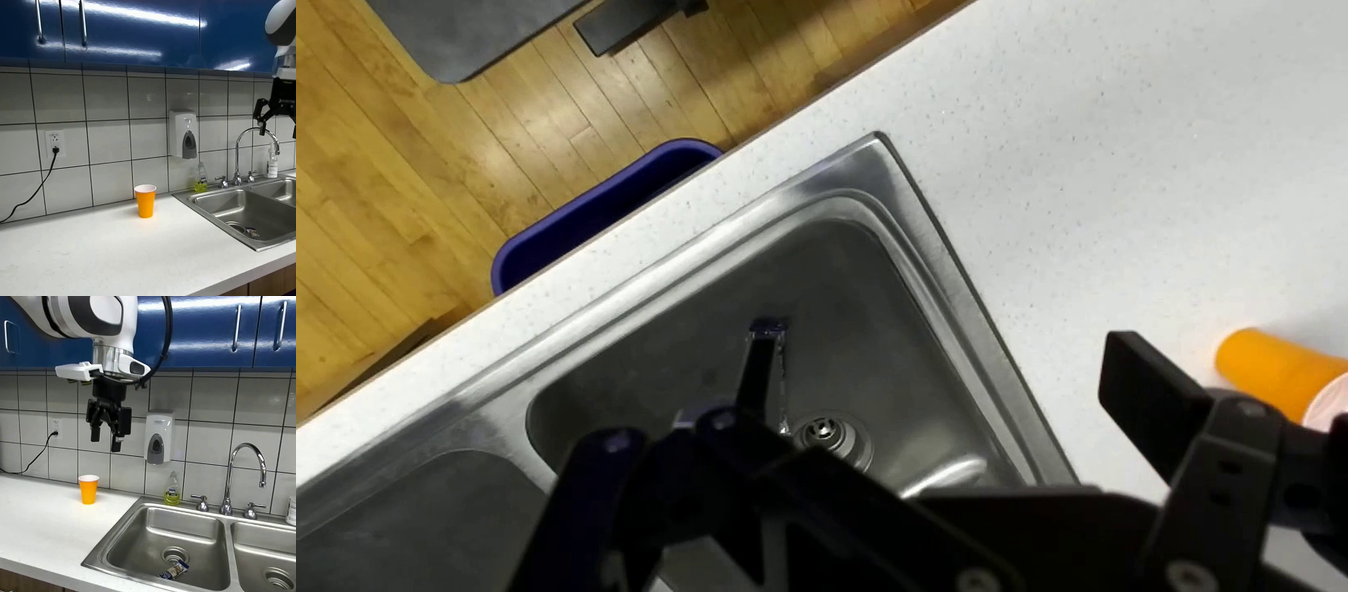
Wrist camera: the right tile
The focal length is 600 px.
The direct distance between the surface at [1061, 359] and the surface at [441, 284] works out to 133.1cm.
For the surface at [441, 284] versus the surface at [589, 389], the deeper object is the surface at [441, 284].
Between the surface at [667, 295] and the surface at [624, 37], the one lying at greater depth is the surface at [624, 37].
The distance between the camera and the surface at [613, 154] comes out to 128.6cm.
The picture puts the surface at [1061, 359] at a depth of 57.3cm.
